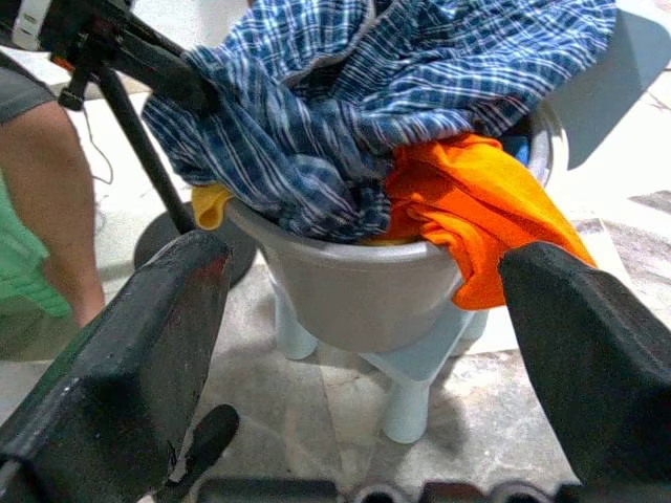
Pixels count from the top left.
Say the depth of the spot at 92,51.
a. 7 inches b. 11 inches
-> b
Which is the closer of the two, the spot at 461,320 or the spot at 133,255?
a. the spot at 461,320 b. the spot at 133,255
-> a
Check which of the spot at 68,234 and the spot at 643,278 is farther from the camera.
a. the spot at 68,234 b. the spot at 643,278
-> b
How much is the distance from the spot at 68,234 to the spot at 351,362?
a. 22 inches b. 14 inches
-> a
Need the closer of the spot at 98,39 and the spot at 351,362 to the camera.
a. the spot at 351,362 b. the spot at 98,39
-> b
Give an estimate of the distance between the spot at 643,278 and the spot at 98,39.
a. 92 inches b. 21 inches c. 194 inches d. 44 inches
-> d
